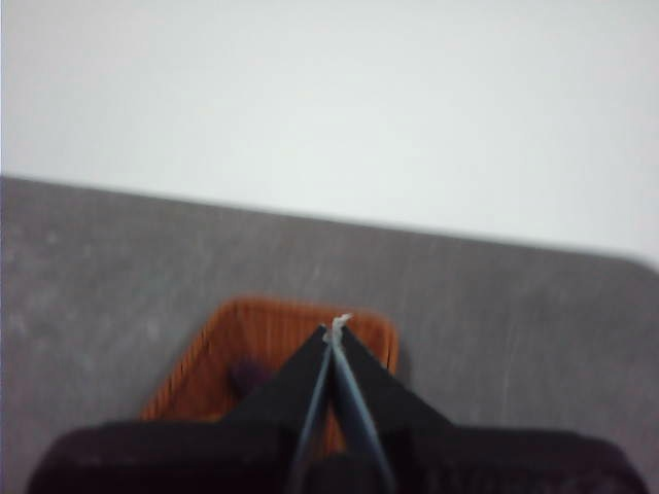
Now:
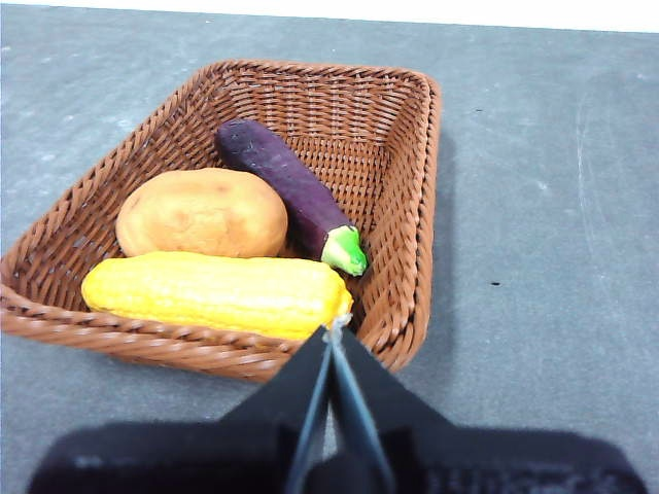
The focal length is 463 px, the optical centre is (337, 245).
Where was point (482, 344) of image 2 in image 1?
out of view
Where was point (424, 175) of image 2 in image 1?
hidden
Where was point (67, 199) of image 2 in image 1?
hidden
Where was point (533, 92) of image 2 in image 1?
[476, 310]
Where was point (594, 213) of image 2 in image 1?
hidden
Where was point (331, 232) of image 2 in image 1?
hidden
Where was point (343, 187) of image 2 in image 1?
hidden
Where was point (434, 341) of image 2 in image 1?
out of view
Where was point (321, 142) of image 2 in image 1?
hidden
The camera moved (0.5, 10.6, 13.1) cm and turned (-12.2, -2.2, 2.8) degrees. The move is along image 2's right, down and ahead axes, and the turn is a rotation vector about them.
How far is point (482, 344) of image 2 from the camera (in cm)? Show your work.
In image 1: out of view, so can't triangulate
Depth by eye ≈ 25.4 cm
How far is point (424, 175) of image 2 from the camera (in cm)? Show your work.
In image 1: hidden, so can't triangulate
Depth by eye ≈ 26.3 cm
